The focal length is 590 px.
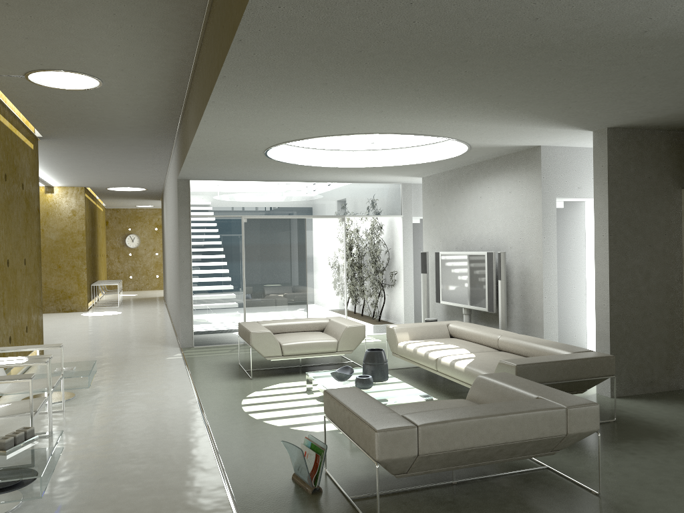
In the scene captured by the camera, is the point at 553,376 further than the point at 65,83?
No

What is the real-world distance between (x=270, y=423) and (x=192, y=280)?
15.6 ft

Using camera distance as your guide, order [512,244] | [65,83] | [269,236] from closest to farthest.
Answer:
[65,83]
[512,244]
[269,236]

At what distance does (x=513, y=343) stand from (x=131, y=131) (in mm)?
6048

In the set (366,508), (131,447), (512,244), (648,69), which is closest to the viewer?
(366,508)

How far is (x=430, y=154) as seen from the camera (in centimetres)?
799

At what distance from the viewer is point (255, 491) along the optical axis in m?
3.81

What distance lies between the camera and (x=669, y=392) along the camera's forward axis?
610cm

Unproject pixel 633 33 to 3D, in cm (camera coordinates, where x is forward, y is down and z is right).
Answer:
(326, -122, 160)

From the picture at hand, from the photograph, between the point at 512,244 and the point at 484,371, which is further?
the point at 512,244

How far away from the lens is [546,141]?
6612 millimetres

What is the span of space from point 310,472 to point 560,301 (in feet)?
14.8

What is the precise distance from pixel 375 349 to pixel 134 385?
2912 mm

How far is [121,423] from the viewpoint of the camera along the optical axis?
5.37 metres

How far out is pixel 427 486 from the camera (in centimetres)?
382

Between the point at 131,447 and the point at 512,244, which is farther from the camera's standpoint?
the point at 512,244

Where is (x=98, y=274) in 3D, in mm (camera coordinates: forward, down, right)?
(19343, 600, -7951)

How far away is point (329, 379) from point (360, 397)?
2.30 m

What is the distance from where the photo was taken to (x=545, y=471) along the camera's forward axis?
405 centimetres

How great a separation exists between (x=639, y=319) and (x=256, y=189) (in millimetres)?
6119

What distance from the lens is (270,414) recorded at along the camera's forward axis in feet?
18.3

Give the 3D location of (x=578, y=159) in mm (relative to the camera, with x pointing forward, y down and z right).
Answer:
(7049, -1157, 2810)

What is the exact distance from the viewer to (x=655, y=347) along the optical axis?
20.0ft
